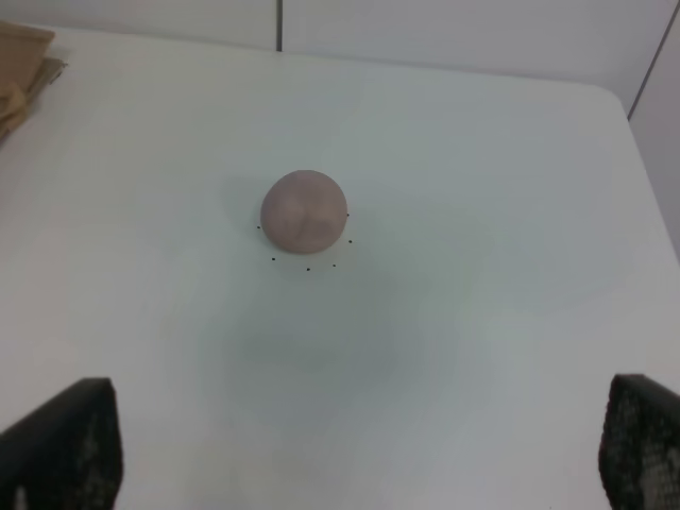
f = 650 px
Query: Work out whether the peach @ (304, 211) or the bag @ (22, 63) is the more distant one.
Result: The bag
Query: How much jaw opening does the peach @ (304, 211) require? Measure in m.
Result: 0.067 m
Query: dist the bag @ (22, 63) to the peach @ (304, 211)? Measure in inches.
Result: 12.0 in
